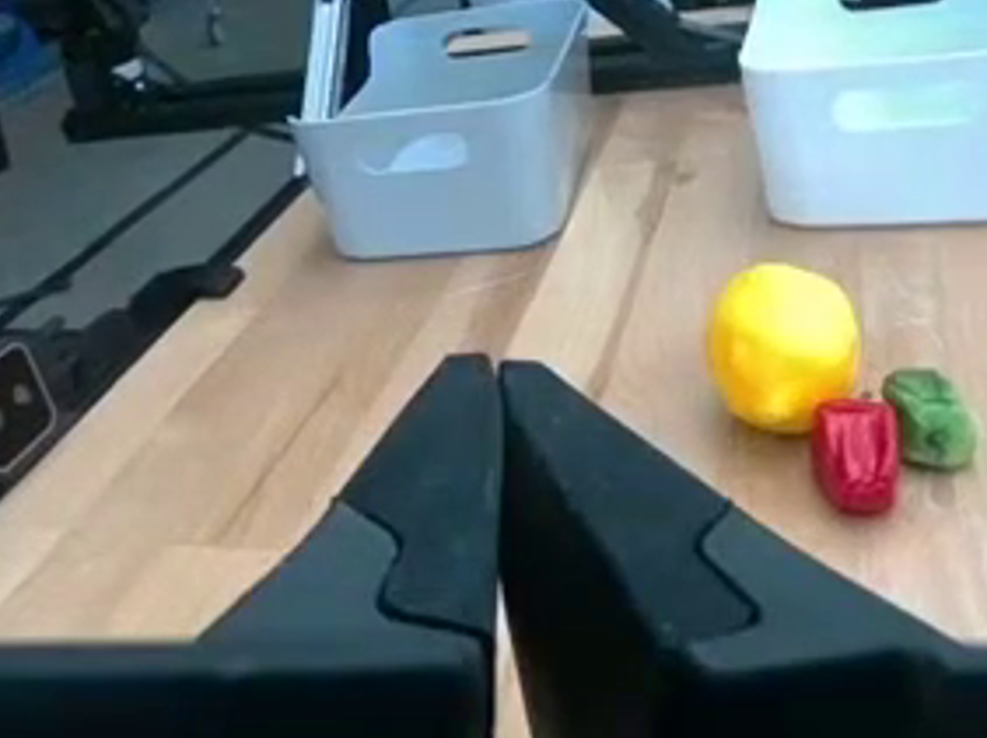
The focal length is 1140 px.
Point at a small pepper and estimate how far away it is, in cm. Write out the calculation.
Position in the image: (855, 424)
Endpoints: (855, 400), (855, 512)
Span in pixels = 512 - 400 = 112 px
True span ≈ 3.5 cm
Depth = focal length × true span / span in pixels = 1140 × 3.5 / 112 = 35.6 cm
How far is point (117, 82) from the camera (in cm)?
91.7
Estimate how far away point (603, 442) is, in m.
0.085
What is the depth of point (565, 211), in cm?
58.9
